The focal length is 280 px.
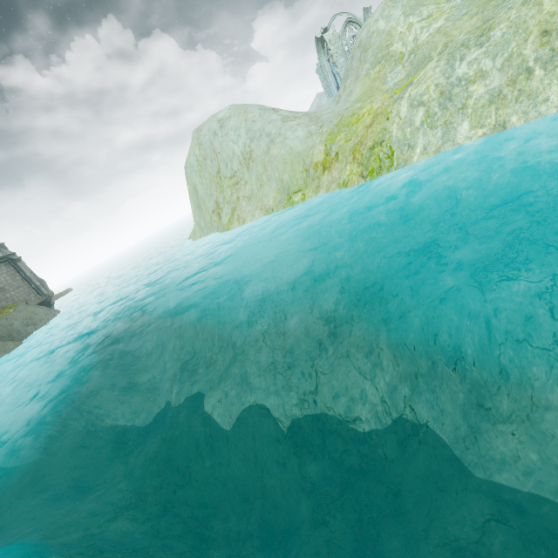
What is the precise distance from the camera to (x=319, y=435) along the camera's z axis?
11.7 metres

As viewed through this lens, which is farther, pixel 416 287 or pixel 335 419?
pixel 335 419

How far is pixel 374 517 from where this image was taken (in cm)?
902

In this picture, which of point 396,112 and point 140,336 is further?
point 140,336

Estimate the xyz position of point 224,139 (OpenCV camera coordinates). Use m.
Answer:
(-4.26, -10.95, 21.83)

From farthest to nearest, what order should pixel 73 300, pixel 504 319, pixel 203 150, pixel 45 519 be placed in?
pixel 73 300 > pixel 203 150 > pixel 45 519 > pixel 504 319

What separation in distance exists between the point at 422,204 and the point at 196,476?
15.6m

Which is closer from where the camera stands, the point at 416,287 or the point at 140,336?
the point at 416,287

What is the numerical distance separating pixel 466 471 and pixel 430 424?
1424mm

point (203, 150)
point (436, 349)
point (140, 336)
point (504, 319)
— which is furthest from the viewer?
point (140, 336)

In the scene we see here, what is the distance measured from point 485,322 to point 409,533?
6517 mm

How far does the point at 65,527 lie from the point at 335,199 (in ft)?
58.1

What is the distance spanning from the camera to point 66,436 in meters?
16.6

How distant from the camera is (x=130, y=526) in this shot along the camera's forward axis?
1103 cm

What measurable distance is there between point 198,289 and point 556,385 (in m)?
18.7

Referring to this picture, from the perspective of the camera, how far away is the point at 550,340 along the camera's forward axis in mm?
6207

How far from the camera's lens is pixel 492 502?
6.65 meters

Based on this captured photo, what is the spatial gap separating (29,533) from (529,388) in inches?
673

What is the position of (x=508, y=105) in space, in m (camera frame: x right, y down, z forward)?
(7.74, -5.83, 9.40)

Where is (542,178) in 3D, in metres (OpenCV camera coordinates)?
(7.75, -2.96, 8.20)

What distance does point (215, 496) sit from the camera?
1271 centimetres

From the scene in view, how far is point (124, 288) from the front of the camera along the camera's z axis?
4050cm

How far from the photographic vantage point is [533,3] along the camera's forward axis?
9.28 m
